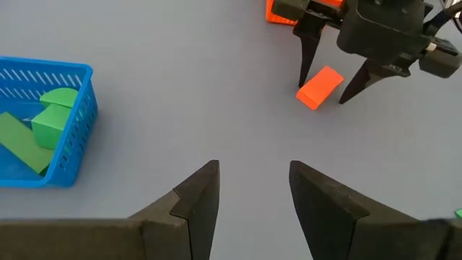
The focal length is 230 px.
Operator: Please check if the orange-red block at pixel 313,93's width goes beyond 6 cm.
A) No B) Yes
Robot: A) No
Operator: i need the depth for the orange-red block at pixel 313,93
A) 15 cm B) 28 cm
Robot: B) 28 cm
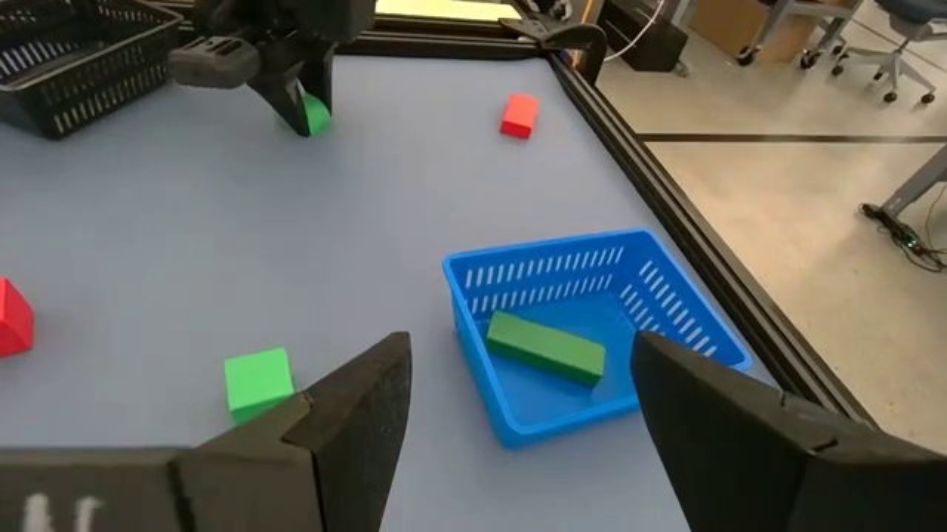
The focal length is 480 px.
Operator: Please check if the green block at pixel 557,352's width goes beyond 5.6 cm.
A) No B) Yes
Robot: A) No
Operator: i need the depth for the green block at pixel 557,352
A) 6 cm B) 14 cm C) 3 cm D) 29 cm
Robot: D) 29 cm
